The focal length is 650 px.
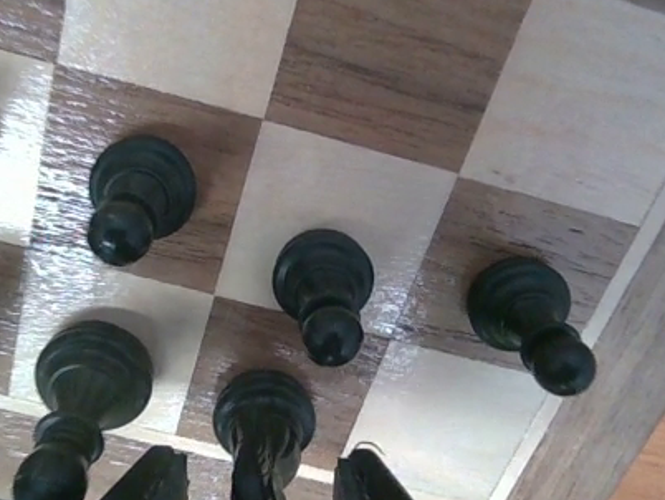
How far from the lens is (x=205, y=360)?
11.0 centimetres

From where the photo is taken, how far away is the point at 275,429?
0.10 m

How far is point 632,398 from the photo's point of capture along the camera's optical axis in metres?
0.12

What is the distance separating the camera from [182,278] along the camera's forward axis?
10.3 centimetres

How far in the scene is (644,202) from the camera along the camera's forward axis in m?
0.10

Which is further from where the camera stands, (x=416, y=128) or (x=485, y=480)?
(x=485, y=480)

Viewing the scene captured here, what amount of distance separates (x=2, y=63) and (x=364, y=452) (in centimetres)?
7.5

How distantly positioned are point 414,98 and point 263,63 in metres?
0.02

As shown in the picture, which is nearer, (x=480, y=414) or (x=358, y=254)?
(x=358, y=254)

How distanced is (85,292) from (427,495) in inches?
2.94

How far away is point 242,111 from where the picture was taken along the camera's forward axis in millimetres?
94

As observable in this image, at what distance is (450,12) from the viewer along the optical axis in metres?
0.09

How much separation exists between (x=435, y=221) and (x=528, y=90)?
0.02 metres

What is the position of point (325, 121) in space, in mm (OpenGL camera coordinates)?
(-1, 19, -95)

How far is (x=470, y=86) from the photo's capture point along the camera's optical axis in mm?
95

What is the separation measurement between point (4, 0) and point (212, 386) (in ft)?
0.23

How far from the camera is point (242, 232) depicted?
0.332 ft

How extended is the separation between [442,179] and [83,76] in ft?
0.18

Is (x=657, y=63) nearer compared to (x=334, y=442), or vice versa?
(x=657, y=63)

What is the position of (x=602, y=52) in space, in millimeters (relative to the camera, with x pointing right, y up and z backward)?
(38, 28, -95)

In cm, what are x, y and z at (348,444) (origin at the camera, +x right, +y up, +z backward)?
(0.3, -3.6, -11.9)
